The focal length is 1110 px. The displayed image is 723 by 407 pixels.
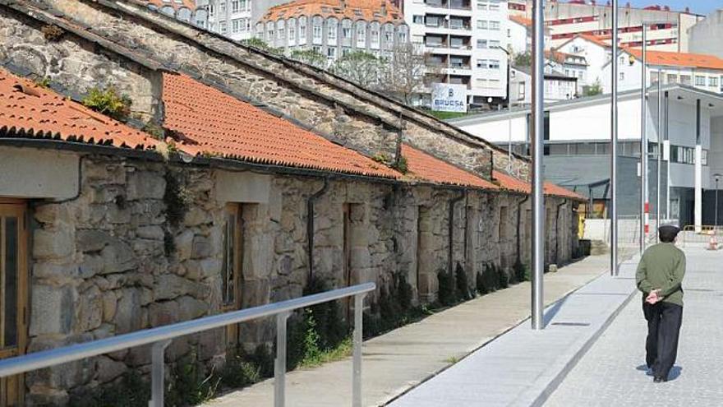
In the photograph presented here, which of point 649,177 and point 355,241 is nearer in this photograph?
point 355,241

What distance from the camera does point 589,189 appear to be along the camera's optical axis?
69750 mm

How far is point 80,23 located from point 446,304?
971cm

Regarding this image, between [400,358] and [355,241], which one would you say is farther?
[355,241]

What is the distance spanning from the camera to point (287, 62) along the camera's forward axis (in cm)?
2377

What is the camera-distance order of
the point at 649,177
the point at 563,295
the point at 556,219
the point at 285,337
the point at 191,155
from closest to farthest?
the point at 285,337, the point at 191,155, the point at 563,295, the point at 556,219, the point at 649,177

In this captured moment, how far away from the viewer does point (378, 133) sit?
20234 millimetres

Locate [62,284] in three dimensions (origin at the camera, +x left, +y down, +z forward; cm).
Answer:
(236, 64, 880)

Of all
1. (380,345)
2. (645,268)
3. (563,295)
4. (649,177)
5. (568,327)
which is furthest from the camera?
(649,177)

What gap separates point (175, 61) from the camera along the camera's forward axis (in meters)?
21.1

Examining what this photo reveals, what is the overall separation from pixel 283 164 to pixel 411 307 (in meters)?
7.44

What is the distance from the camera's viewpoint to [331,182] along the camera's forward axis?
50.4ft

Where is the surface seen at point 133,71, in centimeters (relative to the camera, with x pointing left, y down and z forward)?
(237, -137, 1159)

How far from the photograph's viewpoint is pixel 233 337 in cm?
955

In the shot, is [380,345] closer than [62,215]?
No

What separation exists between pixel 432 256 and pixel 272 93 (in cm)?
451

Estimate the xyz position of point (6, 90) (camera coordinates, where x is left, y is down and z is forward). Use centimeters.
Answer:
(327, -104, 1027)

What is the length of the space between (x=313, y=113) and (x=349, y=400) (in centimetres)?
1222

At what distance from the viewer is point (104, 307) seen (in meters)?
9.45

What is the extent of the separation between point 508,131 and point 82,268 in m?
66.7

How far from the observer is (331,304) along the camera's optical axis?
13508 millimetres

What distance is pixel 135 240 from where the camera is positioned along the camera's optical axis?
9.99m

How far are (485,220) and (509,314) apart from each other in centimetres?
684
